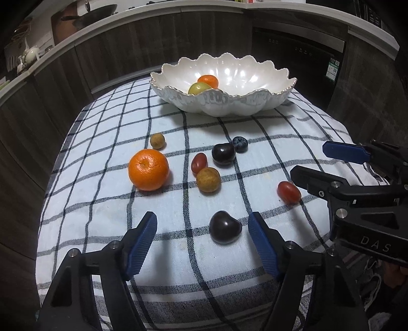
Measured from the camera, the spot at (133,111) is 290 mm away.
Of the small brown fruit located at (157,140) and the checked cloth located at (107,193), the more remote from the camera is the small brown fruit.
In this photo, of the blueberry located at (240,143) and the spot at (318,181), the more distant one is the blueberry located at (240,143).
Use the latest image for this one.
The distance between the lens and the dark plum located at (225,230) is 122 mm.
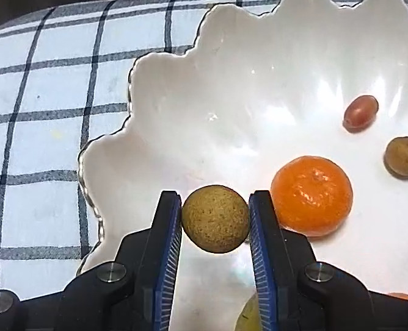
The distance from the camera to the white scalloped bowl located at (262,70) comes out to 237 mm.
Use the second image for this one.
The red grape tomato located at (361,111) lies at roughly 229 mm from the camera.
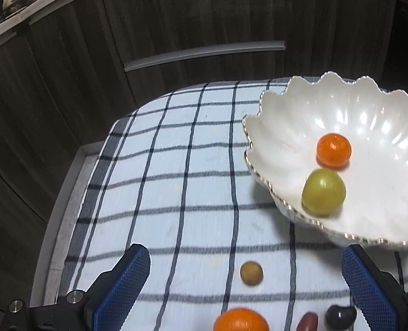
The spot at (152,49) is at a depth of 789 mm.
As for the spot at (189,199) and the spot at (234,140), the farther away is the spot at (234,140).
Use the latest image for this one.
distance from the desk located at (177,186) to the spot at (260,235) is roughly 124 mm
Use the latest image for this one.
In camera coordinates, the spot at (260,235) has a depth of 247 mm.
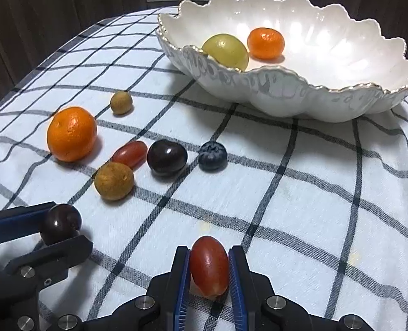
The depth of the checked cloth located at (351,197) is 163 mm.
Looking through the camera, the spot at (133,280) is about 134 mm away.
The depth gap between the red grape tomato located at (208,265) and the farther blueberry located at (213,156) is 67 mm.
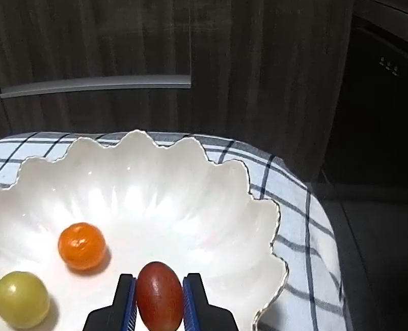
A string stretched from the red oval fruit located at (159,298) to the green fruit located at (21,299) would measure 152 mm.
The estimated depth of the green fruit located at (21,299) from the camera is 189 mm.
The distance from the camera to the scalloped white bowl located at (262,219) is 250 mm.
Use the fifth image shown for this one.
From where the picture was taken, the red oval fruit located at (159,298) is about 109 mm away.
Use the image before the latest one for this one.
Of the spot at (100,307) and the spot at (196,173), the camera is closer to the spot at (100,307).
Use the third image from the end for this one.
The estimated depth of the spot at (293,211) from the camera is 183 mm.
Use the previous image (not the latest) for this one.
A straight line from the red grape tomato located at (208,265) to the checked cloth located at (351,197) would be 118 mm long.
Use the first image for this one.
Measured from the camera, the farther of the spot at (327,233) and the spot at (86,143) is the spot at (86,143).
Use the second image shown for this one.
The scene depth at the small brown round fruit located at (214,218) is 113 mm.
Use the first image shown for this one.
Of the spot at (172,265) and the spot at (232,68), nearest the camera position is the spot at (172,265).
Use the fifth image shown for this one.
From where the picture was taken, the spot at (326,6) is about 681 mm away.
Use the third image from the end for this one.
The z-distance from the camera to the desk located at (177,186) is 313 mm.
